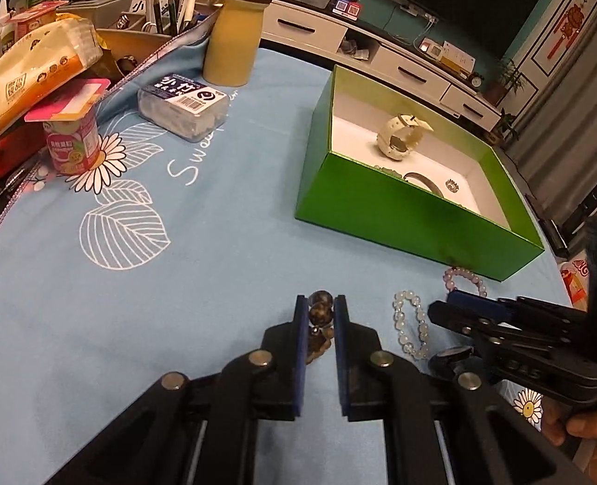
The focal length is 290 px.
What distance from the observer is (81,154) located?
176 millimetres

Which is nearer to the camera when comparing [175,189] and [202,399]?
[202,399]

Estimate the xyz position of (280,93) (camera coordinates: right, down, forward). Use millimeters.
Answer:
(-27, -206, 359)

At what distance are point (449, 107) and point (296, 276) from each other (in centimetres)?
215.3

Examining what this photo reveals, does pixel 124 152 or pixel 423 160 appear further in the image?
pixel 423 160

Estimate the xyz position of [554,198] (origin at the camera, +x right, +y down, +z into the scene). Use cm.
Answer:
(212.7, -34.5, 165.0)

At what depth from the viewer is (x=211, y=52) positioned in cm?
29.3

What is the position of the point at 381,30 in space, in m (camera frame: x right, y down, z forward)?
(0.545, -1.453, 1.498)

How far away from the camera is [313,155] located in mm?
237

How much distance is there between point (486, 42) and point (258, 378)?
2.512 metres

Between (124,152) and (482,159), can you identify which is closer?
(124,152)

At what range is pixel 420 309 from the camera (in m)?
0.226

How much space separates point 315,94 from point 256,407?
424 mm

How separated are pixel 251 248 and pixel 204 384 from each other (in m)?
0.141

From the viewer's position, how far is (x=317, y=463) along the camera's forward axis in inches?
5.32

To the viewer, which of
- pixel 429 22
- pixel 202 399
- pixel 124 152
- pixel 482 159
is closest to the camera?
pixel 202 399

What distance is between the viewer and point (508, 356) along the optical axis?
0.114 metres

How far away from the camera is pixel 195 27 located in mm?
250

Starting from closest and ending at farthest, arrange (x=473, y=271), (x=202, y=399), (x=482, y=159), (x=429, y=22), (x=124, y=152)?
(x=202, y=399)
(x=124, y=152)
(x=473, y=271)
(x=482, y=159)
(x=429, y=22)

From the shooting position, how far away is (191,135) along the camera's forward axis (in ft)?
0.805

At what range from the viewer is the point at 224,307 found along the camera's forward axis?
0.177 meters

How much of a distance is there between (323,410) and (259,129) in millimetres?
274

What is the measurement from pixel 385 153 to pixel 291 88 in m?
0.172
